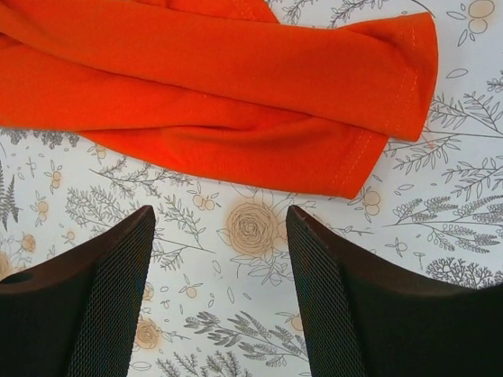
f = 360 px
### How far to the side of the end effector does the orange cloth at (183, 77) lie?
Left: 1.1 in

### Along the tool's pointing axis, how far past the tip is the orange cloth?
Roughly 5.3 in

